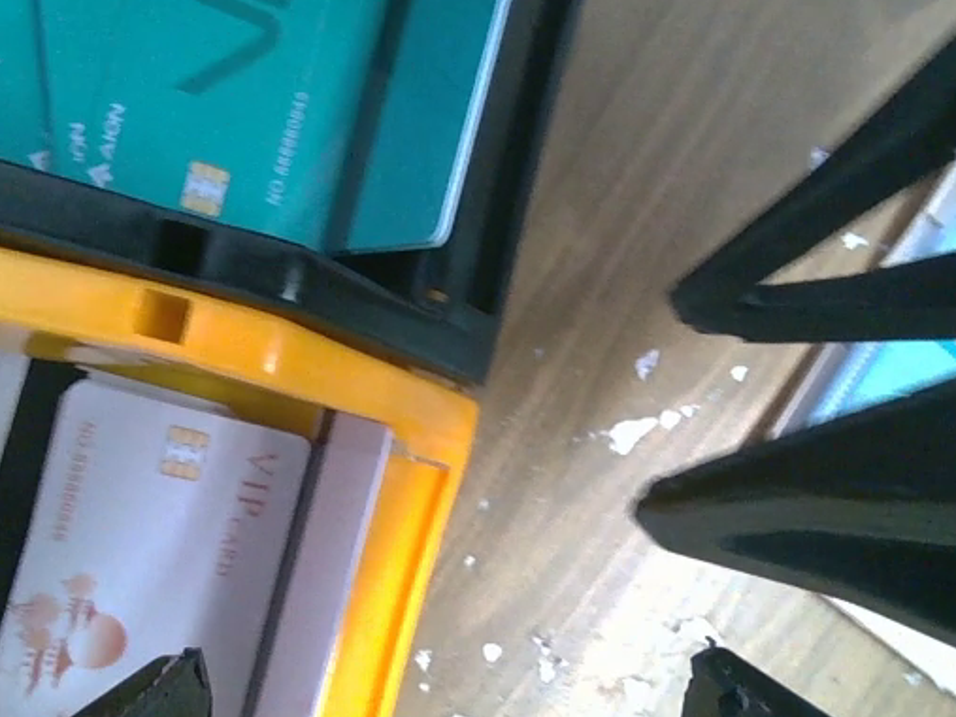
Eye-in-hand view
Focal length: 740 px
[request] Using top-left origin pixel coordinates, which of the white card at pixel (166, 500) or the teal credit card at pixel (225, 108) has the minimum vertical coordinate?
[A] the teal credit card [B] the white card
[reply] A
[request] If each object's y is its pixel distance from the top edge of the image, which is farther from zero, the teal credit card at pixel (225, 108) or the white card at pixel (166, 500)?
[A] the teal credit card [B] the white card
[reply] B
